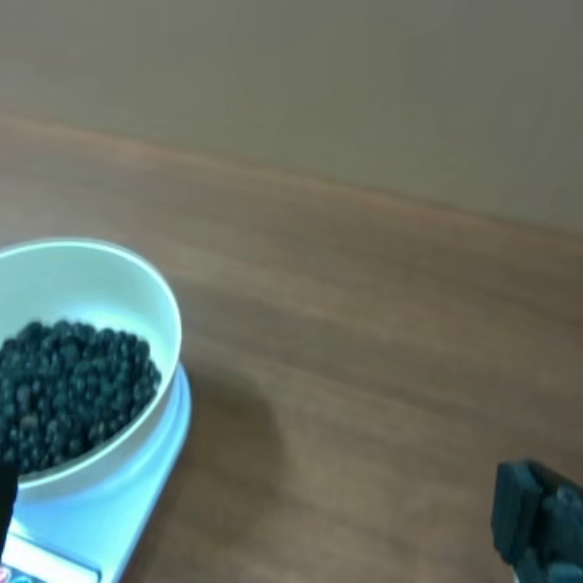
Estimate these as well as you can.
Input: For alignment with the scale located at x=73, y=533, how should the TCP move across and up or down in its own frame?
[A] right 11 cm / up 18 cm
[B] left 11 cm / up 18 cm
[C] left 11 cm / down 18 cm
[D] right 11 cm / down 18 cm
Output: C
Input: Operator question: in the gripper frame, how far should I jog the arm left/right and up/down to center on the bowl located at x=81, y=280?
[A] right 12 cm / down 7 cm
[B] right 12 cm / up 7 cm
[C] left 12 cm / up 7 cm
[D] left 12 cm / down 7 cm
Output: D
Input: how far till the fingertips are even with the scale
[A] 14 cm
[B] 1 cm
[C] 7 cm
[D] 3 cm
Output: A
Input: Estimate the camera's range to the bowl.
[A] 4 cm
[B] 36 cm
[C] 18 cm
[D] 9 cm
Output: B
